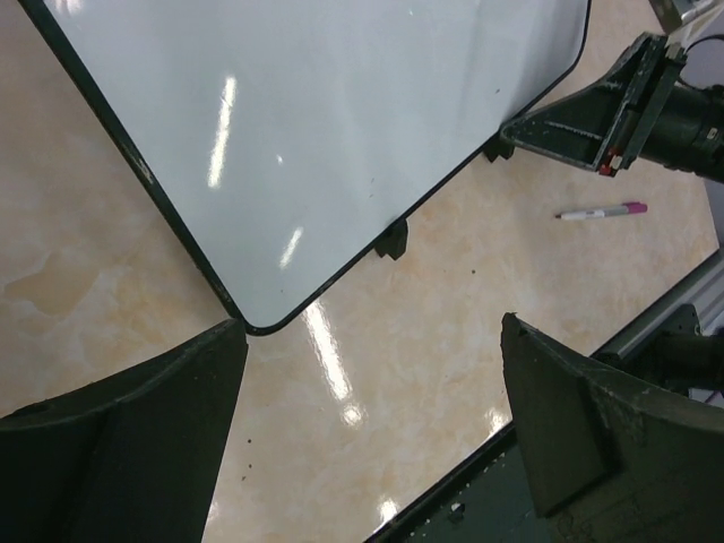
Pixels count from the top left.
Query: By how much should the gripper move forward to bring its tips level with the whiteboard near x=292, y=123? Roughly is fine. Spell it out.
Result: Four inches
Query: Would you say the whiteboard is left or right of the gripper?
Result: Left
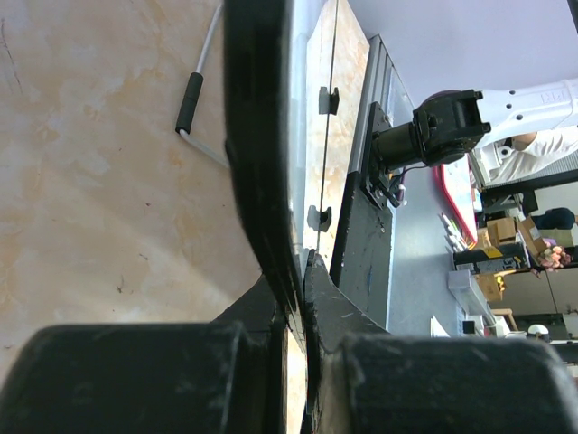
Query: By how much should the gripper move forward to bring its tips level with the black grip near x=195, y=80? Roughly is fine. Spell it out.
Result: Seven inches
Query: Would you say the black grip near x=195, y=80 is left or right of the gripper?
Result: Left
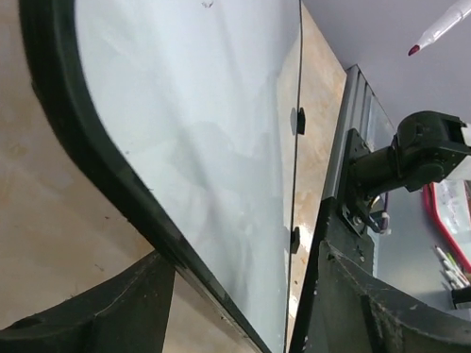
Query: By how much should the gripper move forward to bring its tips level with the marker near x=445, y=23? Roughly is fine. Spell it out.
Result: Five inches
Query: Would you say the marker near x=445, y=23 is left or right of the gripper?
Result: Right
